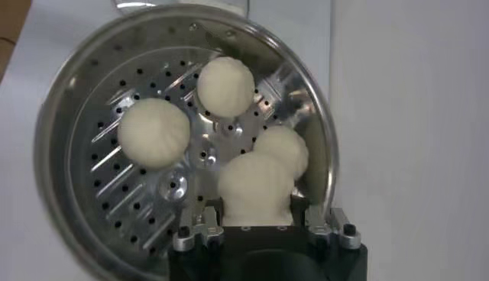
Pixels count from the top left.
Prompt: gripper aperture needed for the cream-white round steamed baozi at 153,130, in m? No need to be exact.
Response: Looks like 0.07 meters.

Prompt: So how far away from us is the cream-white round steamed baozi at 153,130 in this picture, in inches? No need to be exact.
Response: It's about 10 inches away.

